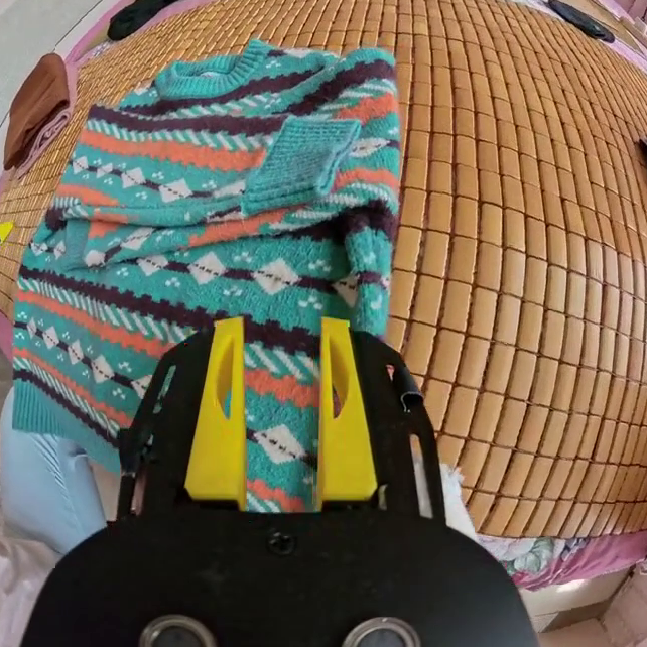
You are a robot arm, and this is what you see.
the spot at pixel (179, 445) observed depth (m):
0.06
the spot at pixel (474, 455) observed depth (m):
0.20
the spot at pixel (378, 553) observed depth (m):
0.04
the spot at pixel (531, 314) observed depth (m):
0.21
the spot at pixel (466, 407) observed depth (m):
0.21
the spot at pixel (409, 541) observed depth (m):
0.05
